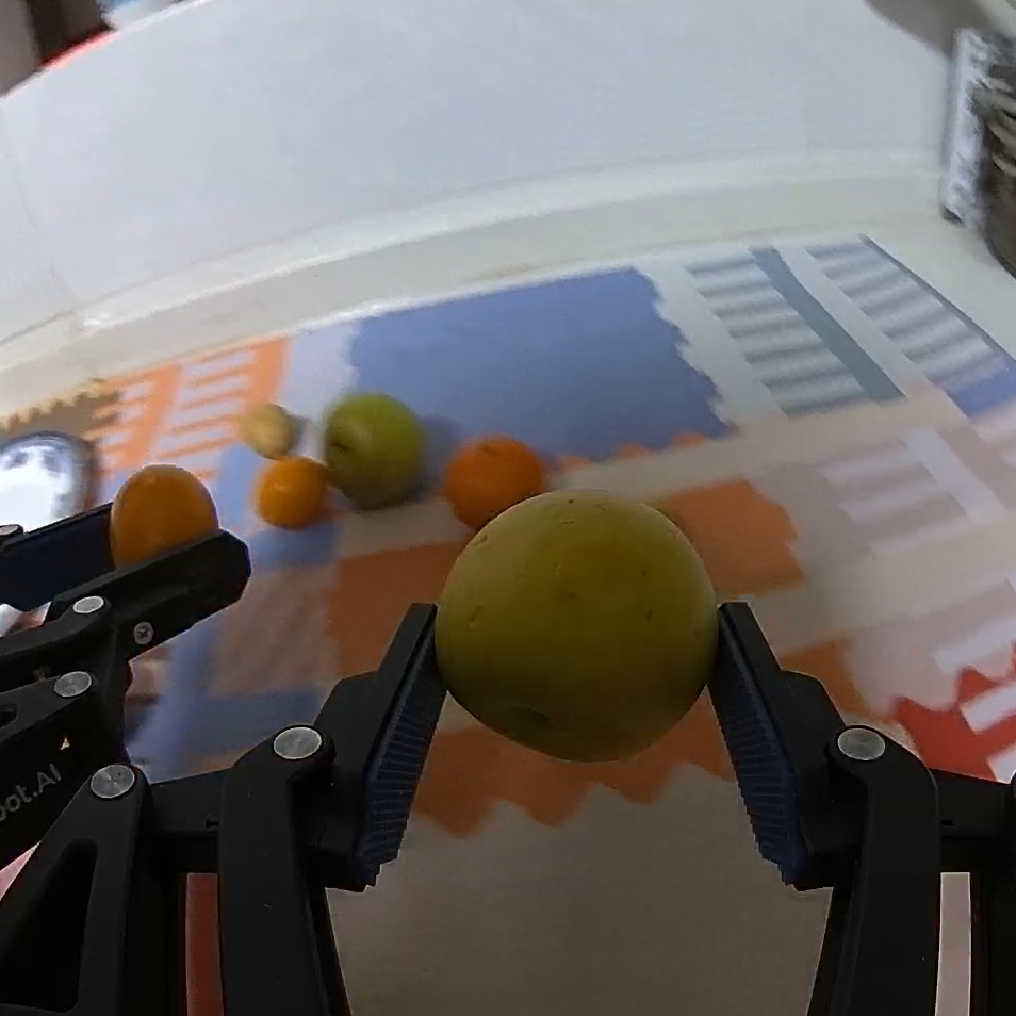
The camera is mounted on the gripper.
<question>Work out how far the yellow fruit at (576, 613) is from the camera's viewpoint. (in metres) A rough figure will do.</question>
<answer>approximately 0.10 m</answer>
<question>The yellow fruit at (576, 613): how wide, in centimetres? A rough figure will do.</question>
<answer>approximately 5 cm</answer>
